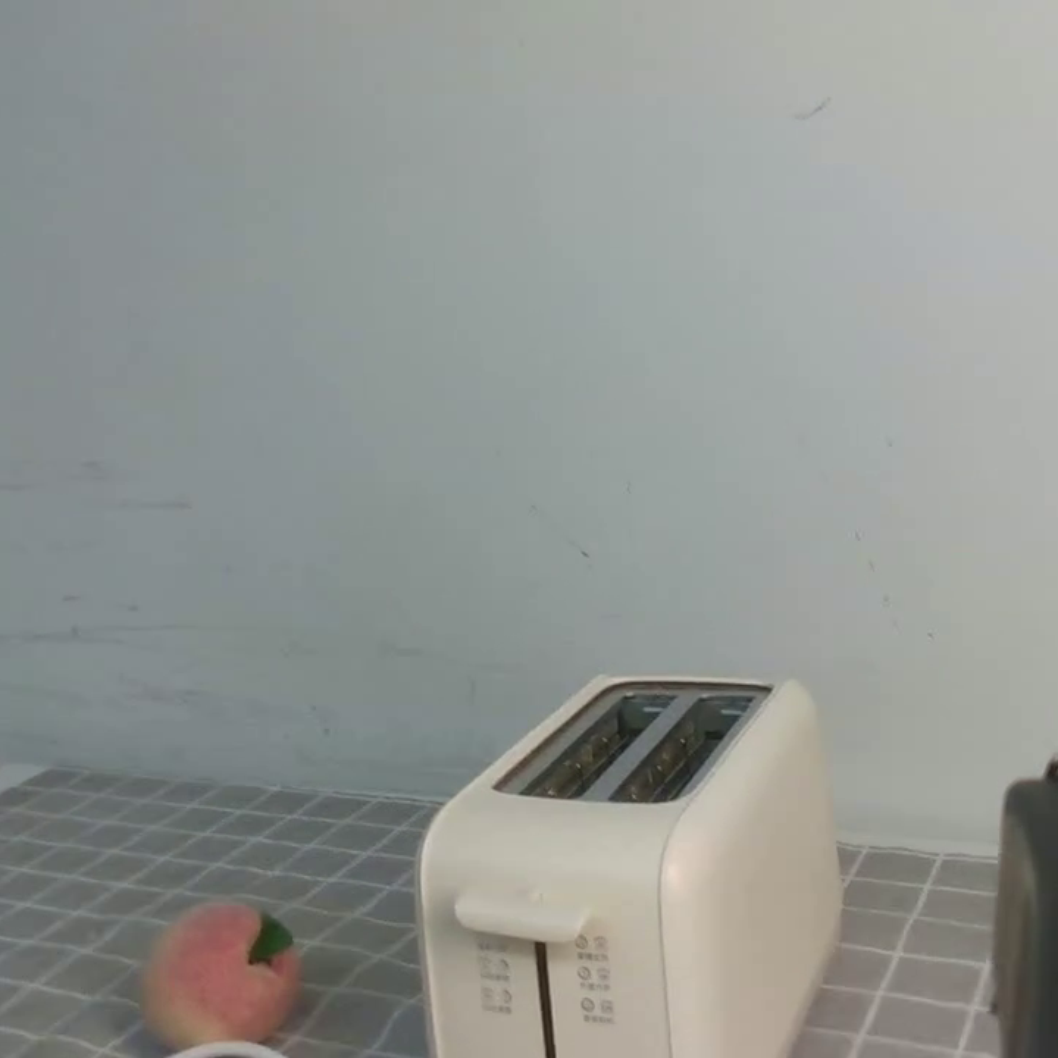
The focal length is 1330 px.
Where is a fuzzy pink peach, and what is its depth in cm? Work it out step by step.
Pixel: (216, 997)
Edges: (143, 976), (299, 976)
Apparent span = 299 − 143 = 156 px
True span ≈ 7.7 cm
Distance = focal length × true span / apparent span = 1330 × 7.7 / 156 = 65.6 cm
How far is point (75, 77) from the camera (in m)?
0.965
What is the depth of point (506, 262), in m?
0.872
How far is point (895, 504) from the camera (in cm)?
81.3
